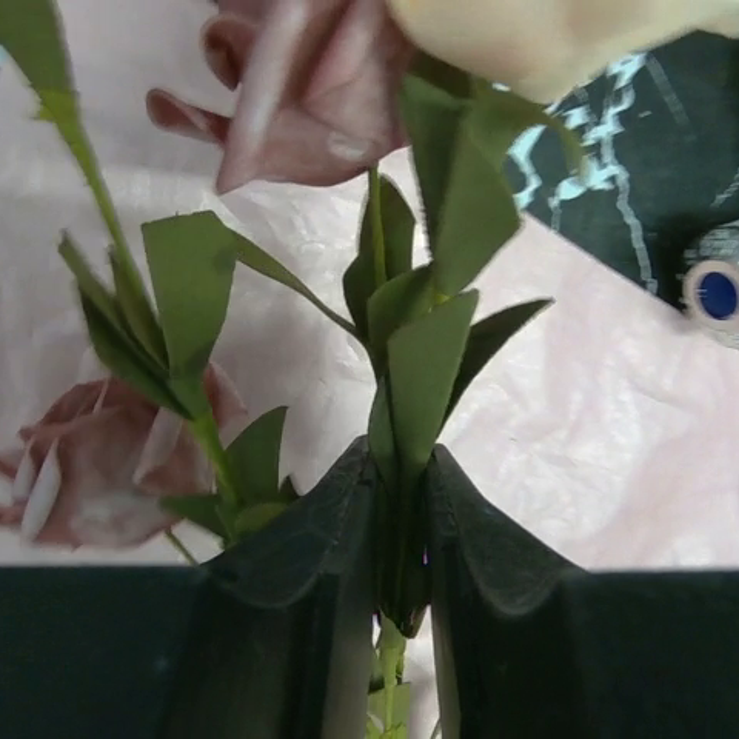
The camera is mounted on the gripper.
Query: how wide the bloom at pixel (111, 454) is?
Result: 4.7 cm
